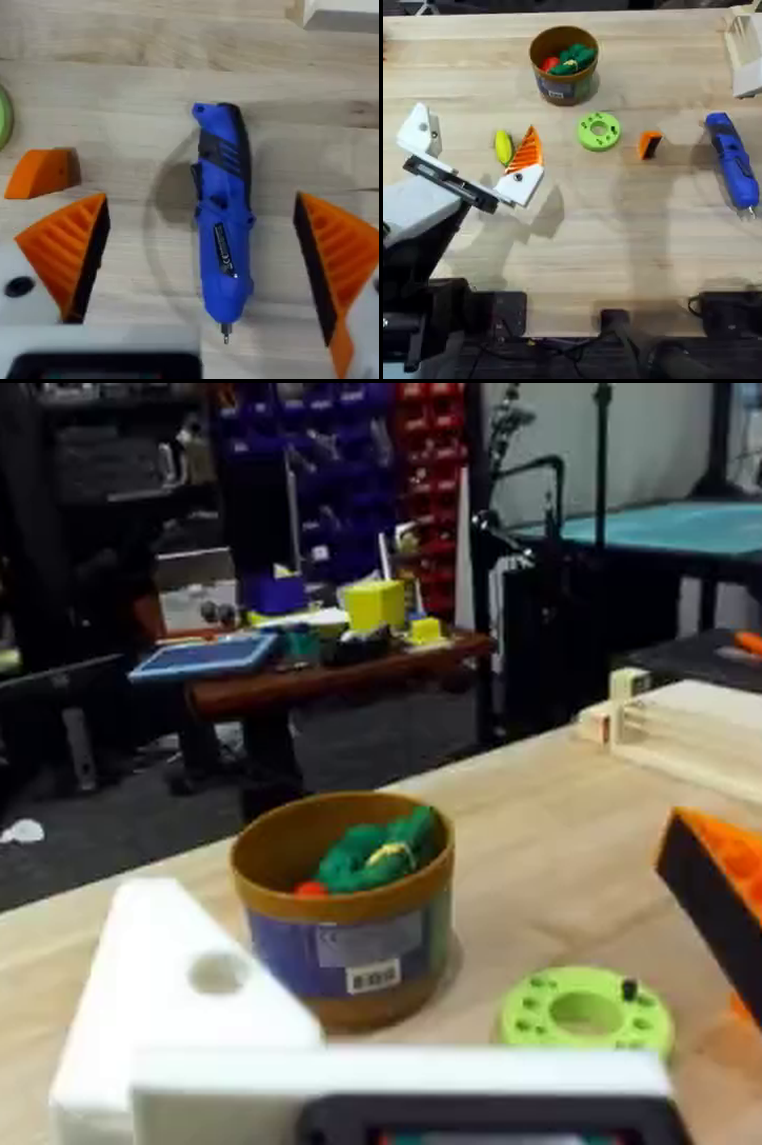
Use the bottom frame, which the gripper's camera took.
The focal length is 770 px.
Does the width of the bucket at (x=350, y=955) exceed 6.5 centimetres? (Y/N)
Y.
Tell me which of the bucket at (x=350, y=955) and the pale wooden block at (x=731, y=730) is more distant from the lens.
The pale wooden block.
